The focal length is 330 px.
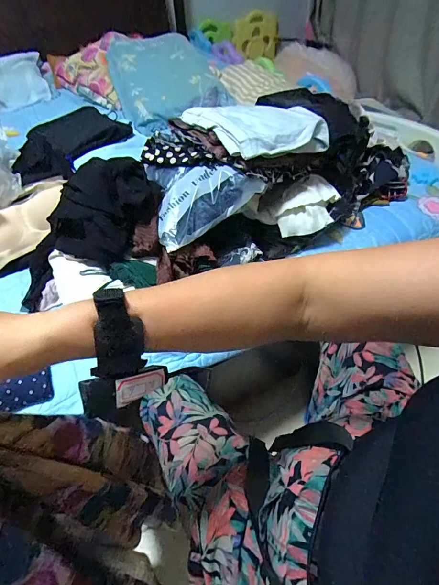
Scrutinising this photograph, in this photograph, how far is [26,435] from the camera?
31.5 cm

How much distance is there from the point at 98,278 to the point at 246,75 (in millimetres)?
1166

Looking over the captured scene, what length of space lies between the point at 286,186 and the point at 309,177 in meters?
0.062

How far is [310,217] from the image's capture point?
2.465 ft

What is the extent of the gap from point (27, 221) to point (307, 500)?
0.825 metres

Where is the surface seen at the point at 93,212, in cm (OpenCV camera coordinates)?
(-24.9, -15.9, 65.8)

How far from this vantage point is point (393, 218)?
2.868 feet

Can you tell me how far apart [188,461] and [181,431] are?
0.049 metres

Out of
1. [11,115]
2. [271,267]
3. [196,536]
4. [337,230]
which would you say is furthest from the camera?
[11,115]

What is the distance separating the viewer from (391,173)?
0.884 meters

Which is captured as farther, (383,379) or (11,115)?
(11,115)

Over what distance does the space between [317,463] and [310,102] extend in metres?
0.852

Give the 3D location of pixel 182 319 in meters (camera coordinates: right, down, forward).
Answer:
(-0.030, 0.022, 0.265)

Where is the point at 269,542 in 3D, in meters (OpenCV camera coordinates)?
(0.055, 0.272, 0.360)

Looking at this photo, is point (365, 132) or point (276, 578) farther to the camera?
point (365, 132)

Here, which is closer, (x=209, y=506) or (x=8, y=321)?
(x=8, y=321)

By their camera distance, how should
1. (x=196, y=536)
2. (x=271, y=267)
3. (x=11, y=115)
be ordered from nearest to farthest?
(x=271, y=267), (x=196, y=536), (x=11, y=115)

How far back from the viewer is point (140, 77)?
141.9 centimetres

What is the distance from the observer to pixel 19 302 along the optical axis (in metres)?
0.730

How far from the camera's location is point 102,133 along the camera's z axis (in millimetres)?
1156

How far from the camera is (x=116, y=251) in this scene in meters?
0.690

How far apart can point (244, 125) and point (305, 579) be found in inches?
27.64

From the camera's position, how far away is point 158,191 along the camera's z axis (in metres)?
0.713
